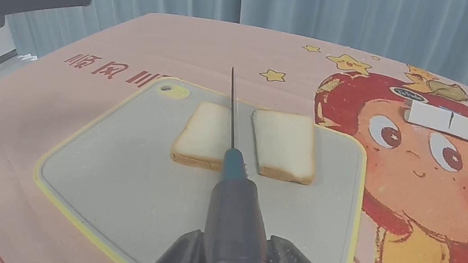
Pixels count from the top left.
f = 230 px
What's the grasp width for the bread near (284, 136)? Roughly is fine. 52 millimeters
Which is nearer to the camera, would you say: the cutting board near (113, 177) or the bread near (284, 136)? the cutting board
